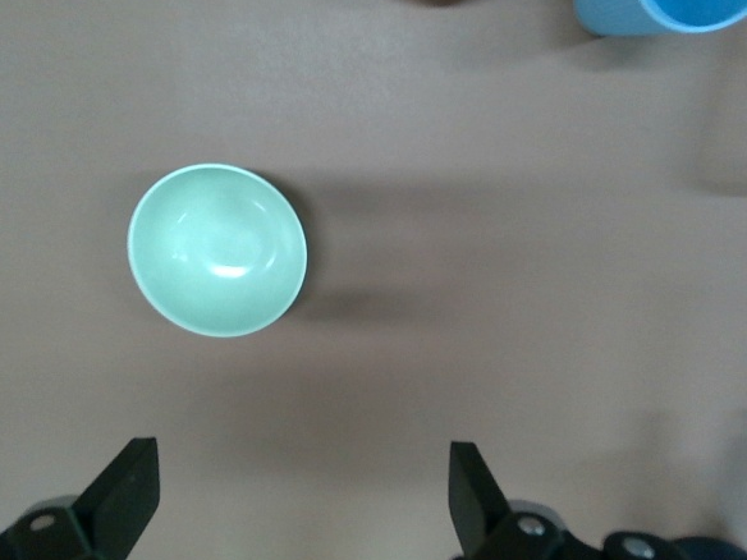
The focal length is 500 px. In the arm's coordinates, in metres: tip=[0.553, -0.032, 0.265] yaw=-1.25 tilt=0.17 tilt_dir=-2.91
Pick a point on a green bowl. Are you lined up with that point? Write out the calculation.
Green bowl: at (216, 243)
Where the gripper would land: (329, 252)
Error right in the image ≈ -0.096 m
Error up in the image ≈ 0.011 m
Image right, in the arm's axes = (cos(yaw), sin(yaw)) = (cos(-1.25), sin(-1.25)) = (0.315, -0.949)
Image up, in the arm's axes = (-sin(yaw), cos(yaw)) = (0.949, 0.315)
Move = error right * image right + error up * image up = -0.096 * (0.315, -0.949) + 0.011 * (0.949, 0.315) = (-0.020, 0.095) m
Target = tip + move = (0.553, -0.032) + (-0.020, 0.095) = (0.533, 0.063) m
Length of the move = sqrt((-0.020)^2 + 0.095^2) = 0.097 m
Lined up (within 0.02 m)? 0.097 >= 0.02, so no
